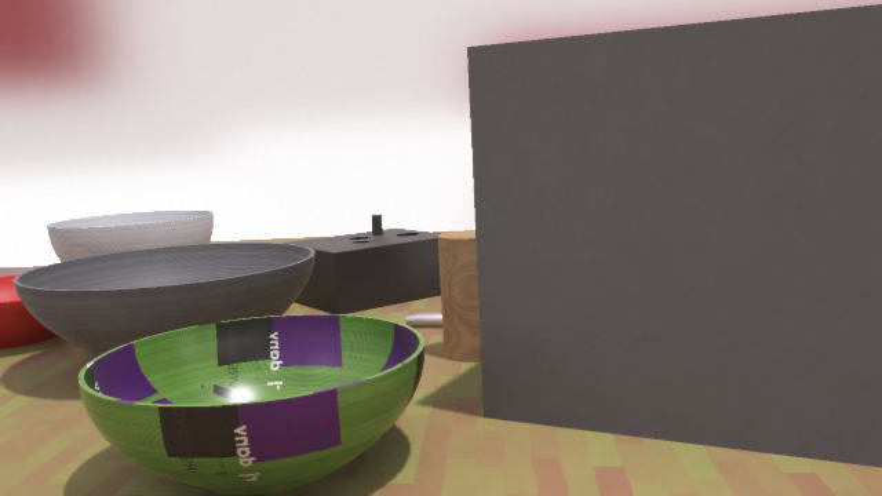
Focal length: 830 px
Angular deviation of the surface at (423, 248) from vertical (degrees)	1
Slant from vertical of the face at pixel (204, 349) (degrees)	15
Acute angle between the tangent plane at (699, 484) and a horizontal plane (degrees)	0
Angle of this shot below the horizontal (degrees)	8
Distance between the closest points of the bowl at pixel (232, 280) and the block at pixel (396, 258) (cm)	4.0
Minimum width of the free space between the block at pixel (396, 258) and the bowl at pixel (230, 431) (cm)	17.8
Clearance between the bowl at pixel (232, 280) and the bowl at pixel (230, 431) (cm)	3.7
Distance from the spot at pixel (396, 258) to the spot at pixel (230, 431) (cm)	32.0
